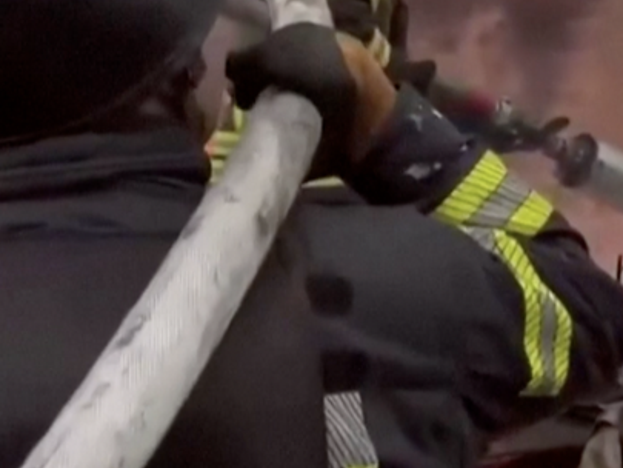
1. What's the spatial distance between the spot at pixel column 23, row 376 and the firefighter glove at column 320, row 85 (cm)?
Just about 35.3 centimeters.
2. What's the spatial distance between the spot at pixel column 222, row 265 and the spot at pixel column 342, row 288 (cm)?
Just about 10.3 centimeters.
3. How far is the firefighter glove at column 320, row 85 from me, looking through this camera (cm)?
About 184.0 centimeters.
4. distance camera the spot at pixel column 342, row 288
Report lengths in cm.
It's 173.2 centimeters away.
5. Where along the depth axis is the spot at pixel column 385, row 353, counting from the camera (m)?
Its depth is about 1.733 meters.
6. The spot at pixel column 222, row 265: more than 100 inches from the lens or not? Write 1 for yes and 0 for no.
0
